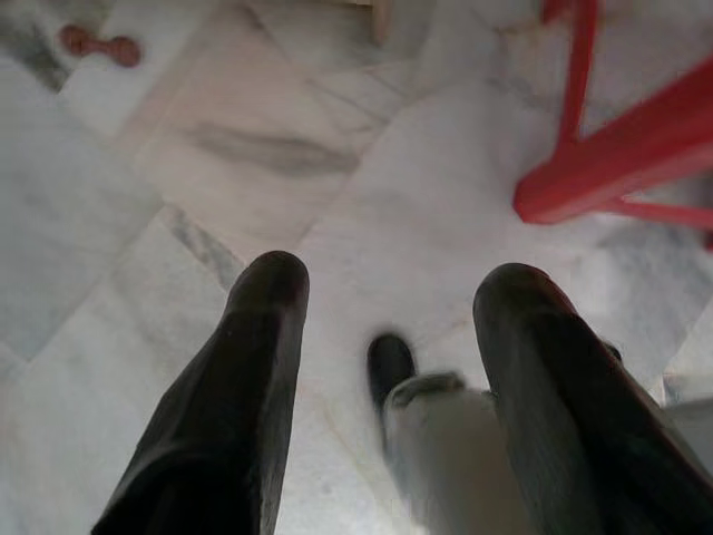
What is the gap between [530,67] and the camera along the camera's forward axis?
66.7 centimetres

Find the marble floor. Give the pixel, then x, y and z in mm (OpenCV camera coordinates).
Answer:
(167,167), at (-285, -146, 664)

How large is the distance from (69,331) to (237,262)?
271mm

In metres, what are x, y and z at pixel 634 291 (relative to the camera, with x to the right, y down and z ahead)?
(0.402, 0.036, 0.662)

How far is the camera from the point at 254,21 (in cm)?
66.9

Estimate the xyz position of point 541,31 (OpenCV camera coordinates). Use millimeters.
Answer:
(269, -349, 669)

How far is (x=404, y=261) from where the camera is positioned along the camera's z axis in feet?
2.159

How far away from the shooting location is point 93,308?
0.664 metres

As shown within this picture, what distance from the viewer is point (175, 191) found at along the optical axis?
0.664 m

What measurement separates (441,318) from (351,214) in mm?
199

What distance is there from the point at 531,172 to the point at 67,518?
2.740 feet

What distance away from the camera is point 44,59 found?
2.197 feet

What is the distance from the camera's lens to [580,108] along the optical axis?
545 mm

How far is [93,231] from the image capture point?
665 mm

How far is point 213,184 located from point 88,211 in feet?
0.624
